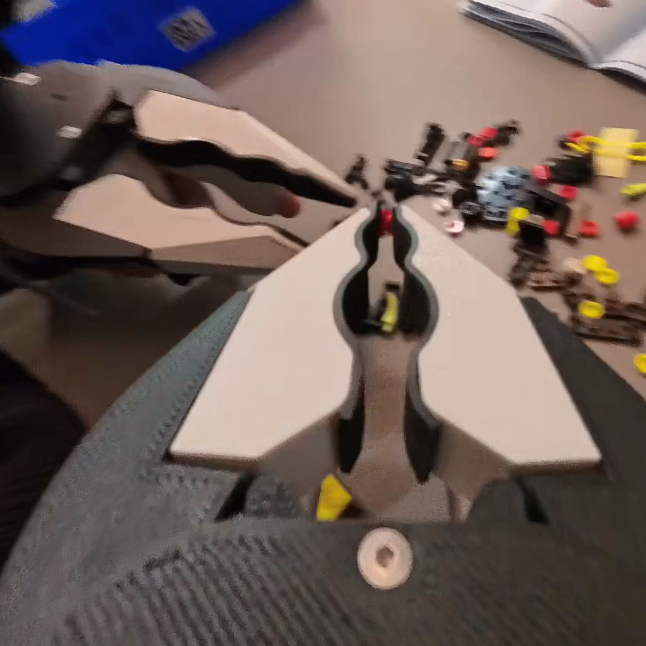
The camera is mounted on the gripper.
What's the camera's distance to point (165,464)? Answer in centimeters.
~7.1 centimeters
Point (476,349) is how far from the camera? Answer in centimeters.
~8.0 centimeters
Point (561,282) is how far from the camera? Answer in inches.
~7.6 inches
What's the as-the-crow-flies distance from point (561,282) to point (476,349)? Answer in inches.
~5.6 inches
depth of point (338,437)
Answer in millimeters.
~74 millimeters
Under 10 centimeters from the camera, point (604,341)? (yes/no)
No
